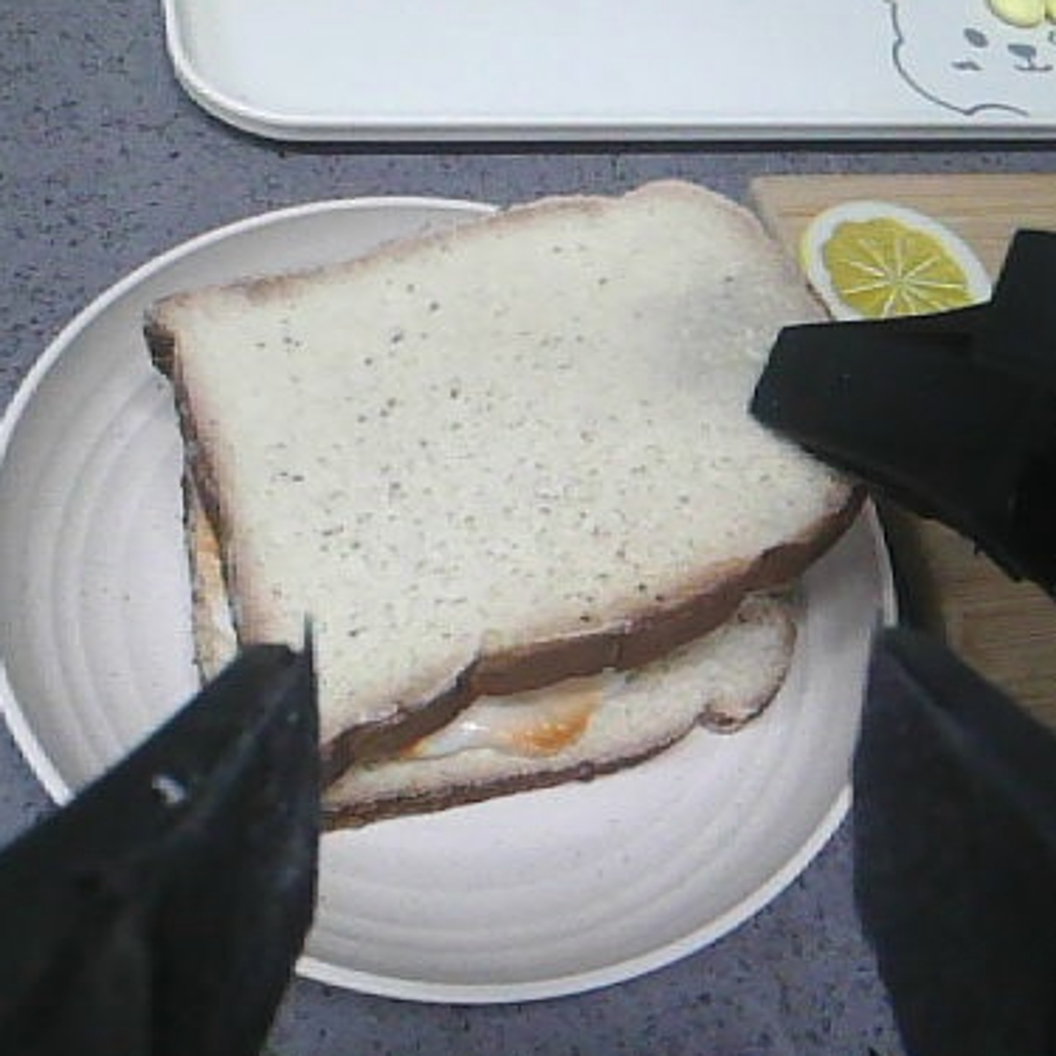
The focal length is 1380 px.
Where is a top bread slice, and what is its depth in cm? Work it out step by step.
Position in the image: (482, 463)
Edge pixels: (221, 545), (752, 385)
Size in the image = sqrt((752 - 221)^2 + (545 - 385)^2) = 555 px
Actual size ≈ 11.2 cm
Depth = focal length * actual size / size in the image = 1380 * 11.2 / 555 = 27.8 cm
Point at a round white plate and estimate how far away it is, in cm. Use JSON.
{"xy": [564, 888], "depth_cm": 27.7}
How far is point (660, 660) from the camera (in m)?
0.296
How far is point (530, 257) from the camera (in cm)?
31.2
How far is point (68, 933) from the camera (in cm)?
7.3
